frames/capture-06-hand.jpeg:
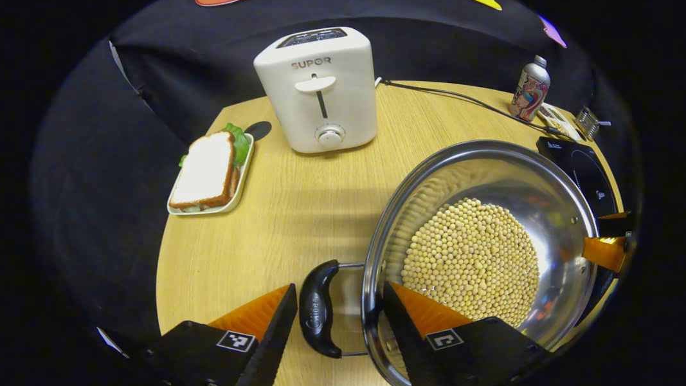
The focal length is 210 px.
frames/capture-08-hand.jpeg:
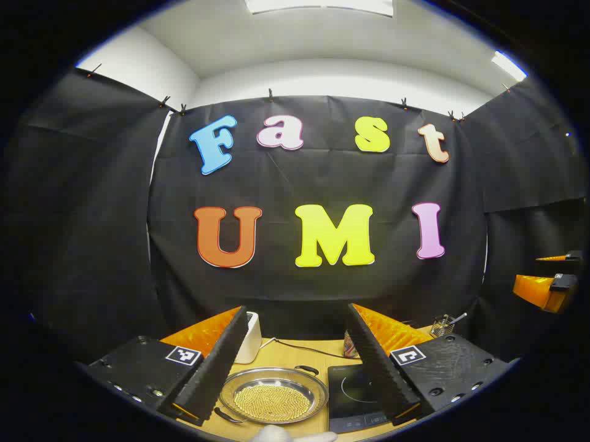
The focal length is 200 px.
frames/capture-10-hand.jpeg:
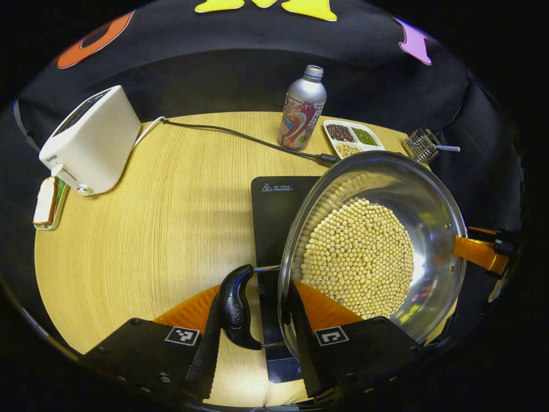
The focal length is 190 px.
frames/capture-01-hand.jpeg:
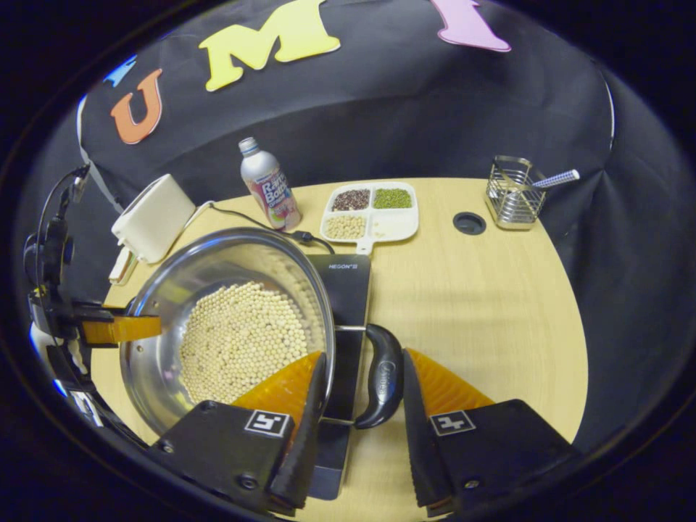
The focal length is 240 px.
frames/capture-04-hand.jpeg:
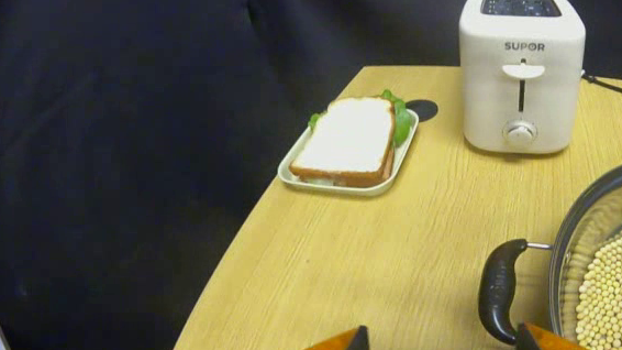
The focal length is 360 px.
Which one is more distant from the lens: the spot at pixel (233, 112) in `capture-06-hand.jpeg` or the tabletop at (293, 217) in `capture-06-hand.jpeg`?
the spot at pixel (233, 112) in `capture-06-hand.jpeg`

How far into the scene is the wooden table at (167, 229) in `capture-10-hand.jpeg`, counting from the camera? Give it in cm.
25 cm

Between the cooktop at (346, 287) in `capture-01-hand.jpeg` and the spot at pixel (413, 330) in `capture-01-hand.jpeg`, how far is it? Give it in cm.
9 cm

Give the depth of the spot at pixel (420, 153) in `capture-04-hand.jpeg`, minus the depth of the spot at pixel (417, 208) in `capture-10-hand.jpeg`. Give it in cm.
16 cm

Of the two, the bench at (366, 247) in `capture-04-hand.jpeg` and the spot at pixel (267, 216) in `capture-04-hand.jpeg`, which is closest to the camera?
the bench at (366, 247) in `capture-04-hand.jpeg`

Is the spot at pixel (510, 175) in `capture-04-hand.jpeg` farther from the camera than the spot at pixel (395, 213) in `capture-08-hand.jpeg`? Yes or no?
no

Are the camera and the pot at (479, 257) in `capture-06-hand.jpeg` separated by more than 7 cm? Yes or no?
yes

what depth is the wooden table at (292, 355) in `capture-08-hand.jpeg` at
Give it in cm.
53 cm

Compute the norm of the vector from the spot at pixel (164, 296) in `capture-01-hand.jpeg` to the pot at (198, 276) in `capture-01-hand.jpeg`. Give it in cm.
6 cm

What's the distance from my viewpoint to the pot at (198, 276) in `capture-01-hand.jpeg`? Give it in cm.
23 cm

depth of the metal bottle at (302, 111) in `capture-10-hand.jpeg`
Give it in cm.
25 cm

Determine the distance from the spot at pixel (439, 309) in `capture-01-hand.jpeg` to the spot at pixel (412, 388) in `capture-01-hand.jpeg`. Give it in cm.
17 cm

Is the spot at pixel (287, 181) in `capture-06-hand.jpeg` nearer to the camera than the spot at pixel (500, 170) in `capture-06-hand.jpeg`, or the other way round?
the spot at pixel (500, 170) in `capture-06-hand.jpeg`

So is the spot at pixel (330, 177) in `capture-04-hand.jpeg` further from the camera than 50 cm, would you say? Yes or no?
no

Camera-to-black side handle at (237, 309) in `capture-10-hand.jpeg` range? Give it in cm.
10 cm

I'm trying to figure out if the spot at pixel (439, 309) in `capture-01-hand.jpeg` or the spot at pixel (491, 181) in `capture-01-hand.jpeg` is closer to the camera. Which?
the spot at pixel (439, 309) in `capture-01-hand.jpeg`

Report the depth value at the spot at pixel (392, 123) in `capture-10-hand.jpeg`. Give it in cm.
47 cm

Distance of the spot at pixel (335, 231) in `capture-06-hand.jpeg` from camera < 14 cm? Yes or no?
no

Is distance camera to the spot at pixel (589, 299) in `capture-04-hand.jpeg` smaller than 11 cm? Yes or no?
no

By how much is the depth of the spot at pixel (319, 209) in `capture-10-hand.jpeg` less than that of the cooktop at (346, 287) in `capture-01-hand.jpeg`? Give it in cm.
7 cm

